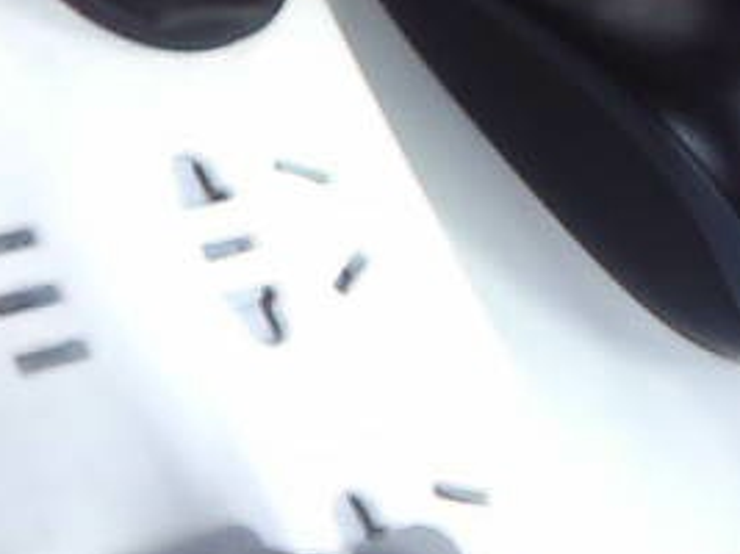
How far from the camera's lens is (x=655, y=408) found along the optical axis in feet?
0.70

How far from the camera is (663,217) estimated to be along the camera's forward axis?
0.674 ft

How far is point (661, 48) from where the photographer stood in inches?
7.81

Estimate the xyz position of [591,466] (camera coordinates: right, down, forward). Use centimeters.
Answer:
(3.5, 3.0, 19.9)

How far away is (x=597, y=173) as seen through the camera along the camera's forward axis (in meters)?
0.21

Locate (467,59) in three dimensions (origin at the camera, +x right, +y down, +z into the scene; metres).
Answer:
(0.016, -0.036, 0.208)

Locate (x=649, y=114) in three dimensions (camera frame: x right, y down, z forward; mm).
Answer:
(43, -25, 198)

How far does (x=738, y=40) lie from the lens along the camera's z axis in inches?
8.12

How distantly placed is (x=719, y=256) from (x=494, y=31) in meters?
0.05

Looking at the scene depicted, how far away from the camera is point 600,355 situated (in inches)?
8.32

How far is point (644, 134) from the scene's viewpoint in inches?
7.83

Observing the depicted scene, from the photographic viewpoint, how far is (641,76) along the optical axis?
197mm

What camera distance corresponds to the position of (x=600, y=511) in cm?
19.6
